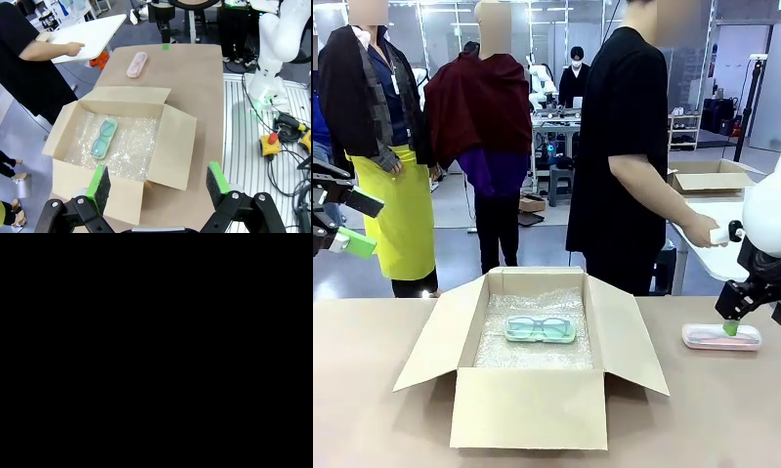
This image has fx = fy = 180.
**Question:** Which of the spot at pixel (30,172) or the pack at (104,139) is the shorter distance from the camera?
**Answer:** It's the pack at (104,139).

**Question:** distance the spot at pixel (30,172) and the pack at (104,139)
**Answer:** Somewhere around 68.9 inches.

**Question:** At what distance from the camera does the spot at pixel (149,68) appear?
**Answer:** It's about 32.1 inches away.

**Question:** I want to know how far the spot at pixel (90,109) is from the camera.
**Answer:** About 27.1 inches.

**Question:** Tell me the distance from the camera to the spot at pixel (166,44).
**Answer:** The camera is 22.5 inches from the spot at pixel (166,44).

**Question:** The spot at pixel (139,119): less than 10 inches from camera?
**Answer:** No

